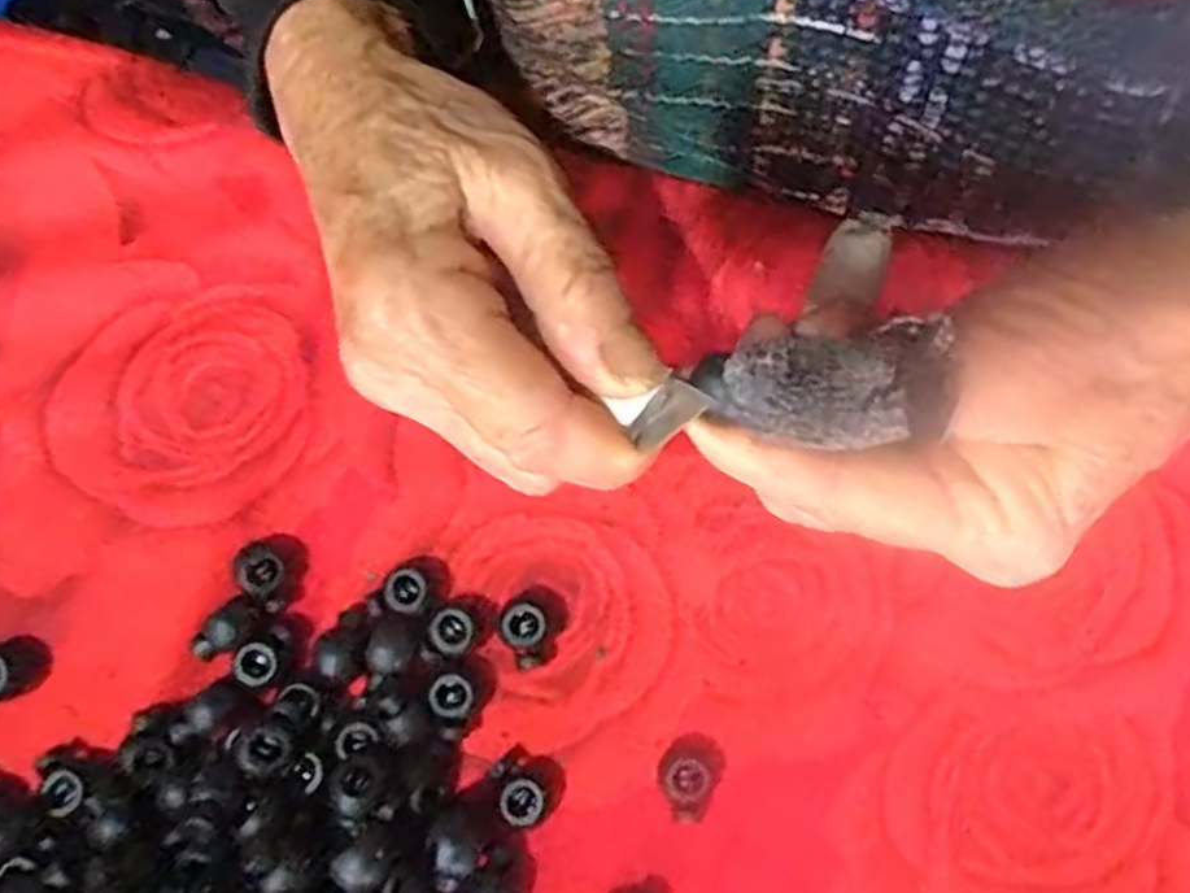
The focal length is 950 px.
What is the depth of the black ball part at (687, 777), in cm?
25.8
